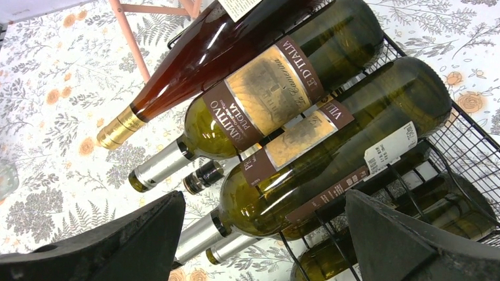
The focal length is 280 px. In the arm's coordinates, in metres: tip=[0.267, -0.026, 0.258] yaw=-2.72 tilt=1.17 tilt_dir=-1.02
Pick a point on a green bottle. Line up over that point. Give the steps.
Green bottle: at (326, 150)
Going straight down, the gripper lands at: (302, 212)
Error right in the picture ~ 0.026 m
Error up in the picture ~ 0.046 m
Picture right, in the arm's axes = (cos(yaw), sin(yaw)) = (cos(-2.72), sin(-2.72)) = (-0.912, -0.409)
Picture up, in the arm's axes = (-sin(yaw), cos(yaw)) = (0.409, -0.912)
Move = error right * picture right + error up * picture up = 0.026 * (-0.912, -0.409) + 0.046 * (0.409, -0.912) = (-0.005, -0.053) m
Target = tip + move = (0.267, -0.026) + (-0.005, -0.053) = (0.262, -0.079) m
Length of the move = sqrt((-0.005)**2 + (-0.053)**2) = 0.053 m
Already lined up (within 0.02 m)? 0.053 >= 0.02, so no
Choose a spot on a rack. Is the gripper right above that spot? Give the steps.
Rack: at (497, 176)
Going straight down, the gripper lands at: (302, 212)
Error right in the picture ~ 0.204 m
Error up in the picture ~ 0.048 m
Picture right, in the arm's axes = (cos(yaw), sin(yaw)) = (cos(-2.72), sin(-2.72)) = (-0.912, -0.409)
Picture up, in the arm's axes = (-sin(yaw), cos(yaw)) = (0.409, -0.912)
Move = error right * picture right + error up * picture up = 0.204 * (-0.912, -0.409) + 0.048 * (0.409, -0.912) = (-0.166, -0.127) m
Target = tip + move = (0.267, -0.026) + (-0.166, -0.127) = (0.101, -0.153) m
Length of the move = sqrt((-0.166)**2 + (-0.127)**2) = 0.209 m
Lined up (within 0.02 m)? 0.209 >= 0.02, so no
